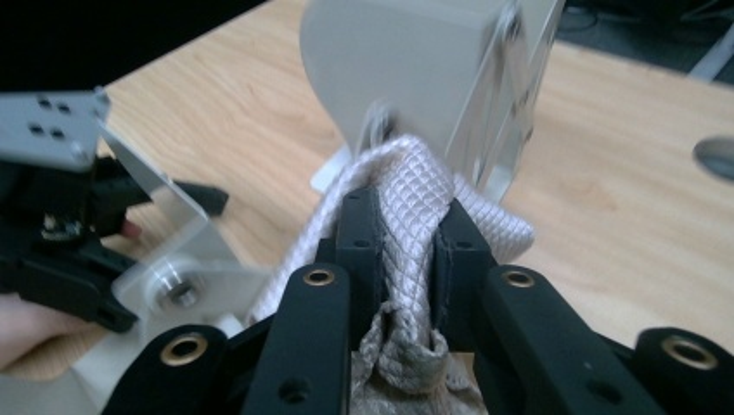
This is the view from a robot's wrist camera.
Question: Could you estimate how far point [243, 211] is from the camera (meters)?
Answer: Measured from the camera, point [243, 211] is 0.291 meters away.

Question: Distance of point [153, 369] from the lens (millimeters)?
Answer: Point [153, 369] is at a depth of 54 millimeters.

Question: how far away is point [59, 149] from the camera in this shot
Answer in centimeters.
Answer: The z-distance from the camera to point [59, 149] is 15.3 centimeters.

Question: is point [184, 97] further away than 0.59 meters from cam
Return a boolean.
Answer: false

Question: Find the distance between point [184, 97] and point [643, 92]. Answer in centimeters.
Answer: A straight line from point [184, 97] to point [643, 92] would be 44.2 centimeters long.

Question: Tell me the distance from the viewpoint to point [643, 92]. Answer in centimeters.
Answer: The distance from the camera to point [643, 92] is 31.9 centimeters.

